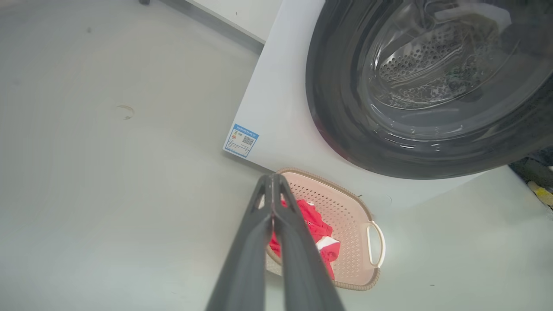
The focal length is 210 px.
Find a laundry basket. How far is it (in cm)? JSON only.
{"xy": [342, 210], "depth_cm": 60.1}
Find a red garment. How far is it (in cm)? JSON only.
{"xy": [319, 229], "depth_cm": 54.3}
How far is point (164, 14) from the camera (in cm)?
92.7
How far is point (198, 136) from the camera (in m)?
0.644
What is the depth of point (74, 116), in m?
0.513
